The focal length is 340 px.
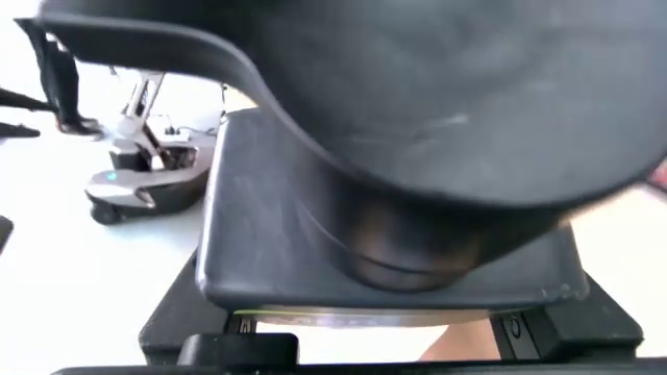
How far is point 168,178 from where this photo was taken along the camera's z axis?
153.7cm

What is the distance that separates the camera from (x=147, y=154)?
4.772 ft

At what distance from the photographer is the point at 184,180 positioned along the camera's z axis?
62.21 inches

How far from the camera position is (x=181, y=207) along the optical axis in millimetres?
1711

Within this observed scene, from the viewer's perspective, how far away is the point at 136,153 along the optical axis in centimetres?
141.8

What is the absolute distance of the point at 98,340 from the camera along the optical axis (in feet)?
3.626

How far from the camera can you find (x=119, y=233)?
153.0cm

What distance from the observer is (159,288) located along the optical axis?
4.266ft
